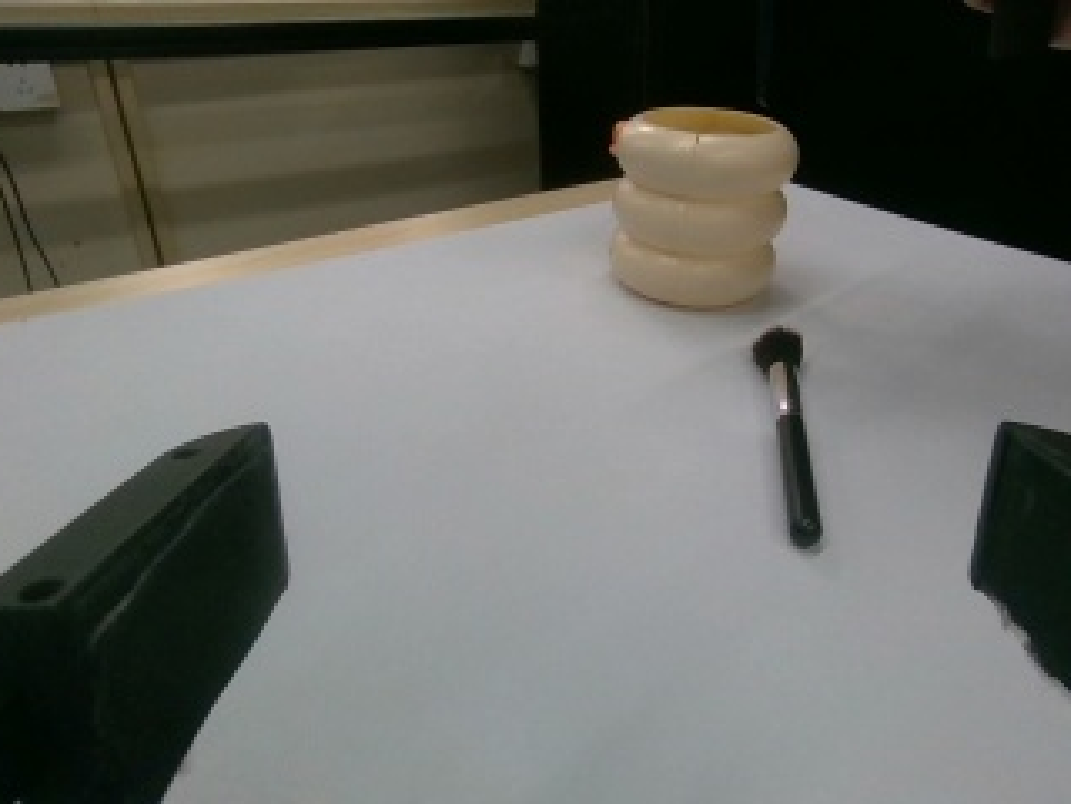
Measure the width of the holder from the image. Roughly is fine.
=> 10 centimetres
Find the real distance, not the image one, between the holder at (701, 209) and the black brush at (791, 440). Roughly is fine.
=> 16 centimetres
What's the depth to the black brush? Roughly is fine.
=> 30 centimetres
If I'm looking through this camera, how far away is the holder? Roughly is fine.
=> 40 centimetres
